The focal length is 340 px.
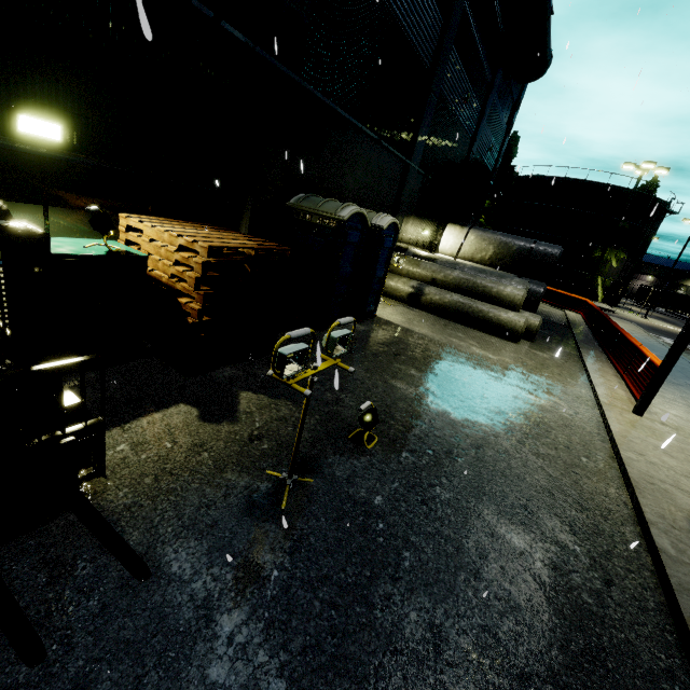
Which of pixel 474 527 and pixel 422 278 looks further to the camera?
pixel 422 278

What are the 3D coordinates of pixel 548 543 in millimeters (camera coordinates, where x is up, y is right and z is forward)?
(-2168, 2215, 3760)

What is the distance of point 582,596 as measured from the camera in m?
3.25

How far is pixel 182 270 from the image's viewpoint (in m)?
4.79

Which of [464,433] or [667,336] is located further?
[667,336]

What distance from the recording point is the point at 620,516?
449 centimetres

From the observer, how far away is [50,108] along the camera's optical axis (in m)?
4.46

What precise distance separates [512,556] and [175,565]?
124 inches

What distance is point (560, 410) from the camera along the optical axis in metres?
7.39

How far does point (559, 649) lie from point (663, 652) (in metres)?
1.03

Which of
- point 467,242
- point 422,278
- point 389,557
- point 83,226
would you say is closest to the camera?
point 389,557

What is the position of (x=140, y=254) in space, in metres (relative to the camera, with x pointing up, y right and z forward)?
(1.24, -2.82, 4.77)

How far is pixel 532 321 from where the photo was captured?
12.8m

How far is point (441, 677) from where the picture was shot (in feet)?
7.82

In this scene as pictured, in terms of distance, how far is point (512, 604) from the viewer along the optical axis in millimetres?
3010

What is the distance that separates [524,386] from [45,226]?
957 centimetres

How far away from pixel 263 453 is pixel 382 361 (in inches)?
159

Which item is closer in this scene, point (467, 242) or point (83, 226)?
point (83, 226)

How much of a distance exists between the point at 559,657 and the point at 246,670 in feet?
7.81

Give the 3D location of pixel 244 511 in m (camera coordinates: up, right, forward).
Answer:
(-1.56, -0.94, 3.23)

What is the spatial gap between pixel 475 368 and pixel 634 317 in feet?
125

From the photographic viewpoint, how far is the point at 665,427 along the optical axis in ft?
24.7

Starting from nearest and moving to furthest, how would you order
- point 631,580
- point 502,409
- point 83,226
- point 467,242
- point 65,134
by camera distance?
point 631,580 → point 65,134 → point 83,226 → point 502,409 → point 467,242
